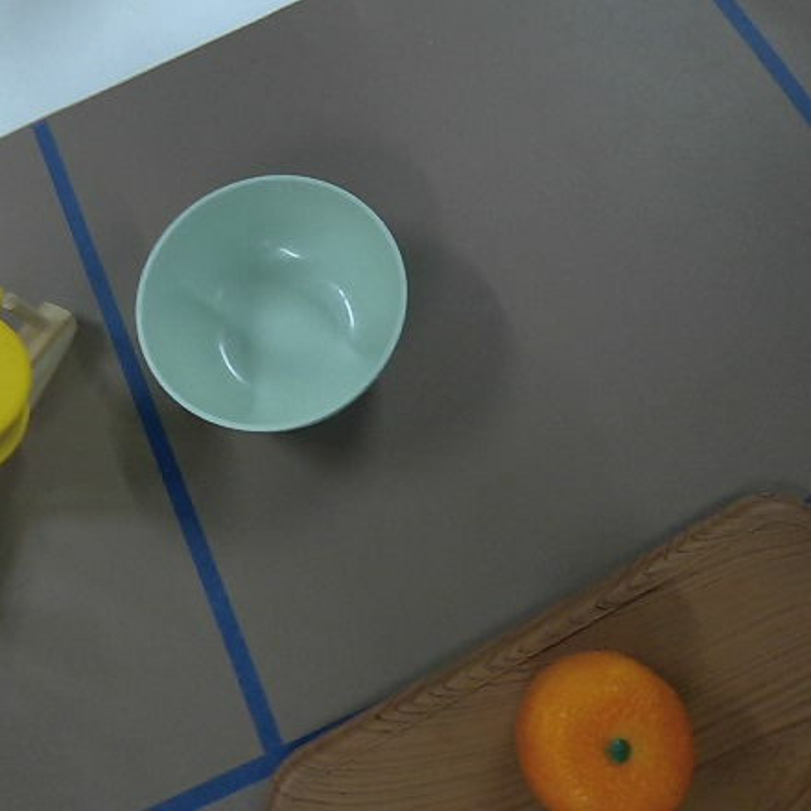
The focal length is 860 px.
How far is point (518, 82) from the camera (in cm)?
46.4
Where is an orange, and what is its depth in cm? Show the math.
Pixel: (603, 728)
Opposite edges: (517, 730), (690, 730)
Apparent size = 690 - 517 = 173 px
Actual size: about 6.7 cm
Depth = focal length * actual size / apparent size = 860 * 6.7 / 173 = 33.3 cm
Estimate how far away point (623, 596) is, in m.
0.378
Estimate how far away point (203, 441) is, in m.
0.425
